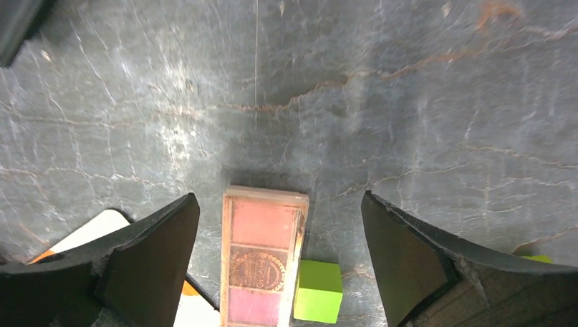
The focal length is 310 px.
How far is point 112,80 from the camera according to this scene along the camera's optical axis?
6.03 inches

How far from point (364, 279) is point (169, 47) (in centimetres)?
17.4

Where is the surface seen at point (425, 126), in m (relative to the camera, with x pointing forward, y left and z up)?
(0.157, -0.069, 0.019)

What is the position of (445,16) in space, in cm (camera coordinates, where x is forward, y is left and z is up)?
(13.8, -6.9, 6.5)

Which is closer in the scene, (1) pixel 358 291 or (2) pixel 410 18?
(2) pixel 410 18

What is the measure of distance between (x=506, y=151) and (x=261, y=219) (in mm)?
133

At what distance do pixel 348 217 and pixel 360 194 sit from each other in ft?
0.054

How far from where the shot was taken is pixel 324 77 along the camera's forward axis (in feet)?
0.491

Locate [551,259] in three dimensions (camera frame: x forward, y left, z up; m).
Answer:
(0.186, -0.157, -0.057)

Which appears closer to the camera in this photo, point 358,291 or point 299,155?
point 299,155

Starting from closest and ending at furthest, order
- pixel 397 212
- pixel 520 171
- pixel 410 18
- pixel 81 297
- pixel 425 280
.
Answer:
pixel 81 297 < pixel 425 280 < pixel 397 212 < pixel 410 18 < pixel 520 171

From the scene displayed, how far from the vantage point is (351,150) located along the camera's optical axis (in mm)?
164

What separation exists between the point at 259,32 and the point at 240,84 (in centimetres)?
2.6

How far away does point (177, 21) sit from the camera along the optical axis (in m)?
0.142

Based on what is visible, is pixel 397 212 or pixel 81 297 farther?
pixel 397 212

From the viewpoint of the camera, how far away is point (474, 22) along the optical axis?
0.139m

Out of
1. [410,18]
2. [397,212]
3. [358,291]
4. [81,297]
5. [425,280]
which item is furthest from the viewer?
[358,291]

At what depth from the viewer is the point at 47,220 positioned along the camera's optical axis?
0.616 feet

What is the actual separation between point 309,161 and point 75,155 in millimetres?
130

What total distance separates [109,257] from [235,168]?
0.326ft

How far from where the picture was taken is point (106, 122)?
0.531ft

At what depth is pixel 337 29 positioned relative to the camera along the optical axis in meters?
0.141

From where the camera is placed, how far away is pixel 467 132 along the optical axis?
0.518 feet
